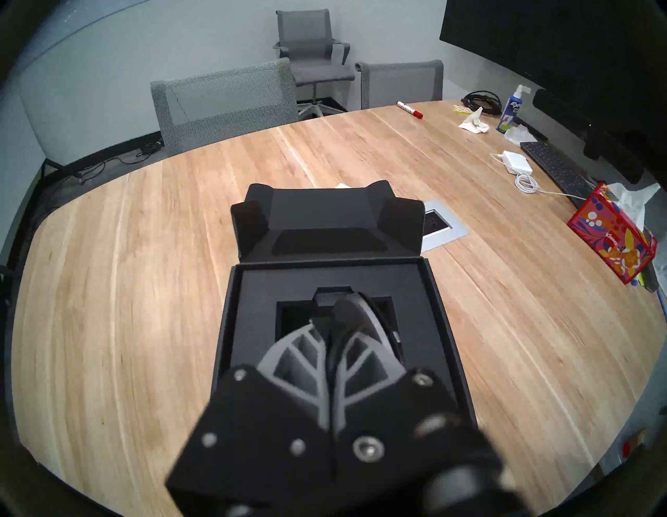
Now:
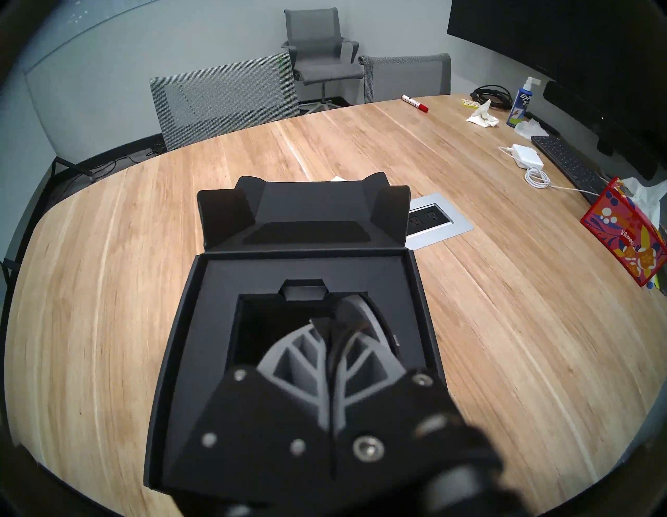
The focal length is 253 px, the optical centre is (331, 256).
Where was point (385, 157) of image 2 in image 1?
[385, 163]
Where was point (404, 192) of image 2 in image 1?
[416, 205]
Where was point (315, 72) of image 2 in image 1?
[306, 73]
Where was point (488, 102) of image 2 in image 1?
[480, 109]
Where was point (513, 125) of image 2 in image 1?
[503, 131]
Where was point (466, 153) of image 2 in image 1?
[459, 160]
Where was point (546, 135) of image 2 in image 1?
[535, 140]
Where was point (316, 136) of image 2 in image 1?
[318, 143]
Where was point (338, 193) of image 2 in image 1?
[346, 201]
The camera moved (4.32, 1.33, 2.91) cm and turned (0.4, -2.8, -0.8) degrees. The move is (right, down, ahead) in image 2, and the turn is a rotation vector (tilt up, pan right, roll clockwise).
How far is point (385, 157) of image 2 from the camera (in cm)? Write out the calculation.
Same point in image 1: (385, 163)
Lens distortion: small
With the camera's turn undone = (385, 163) rotated by (-0.4, 2.8, 0.8) degrees = (399, 165)
Shift in x = 399 - 385 = 14 px
Pixels from centre = 399 - 331 = 68 px
Depth = (focal length × move right - pixels from centre × move ahead) / shift = (253 × 4.32 - 68 × 2.91) / 14 = (1092.96 - 197.88) / 14 = 895.08 / 14 = 63.9 cm
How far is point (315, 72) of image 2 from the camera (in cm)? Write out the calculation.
Same point in image 1: (306, 73)
Lens distortion: too large to triangulate
Estimated depth ≈ 179.0 cm
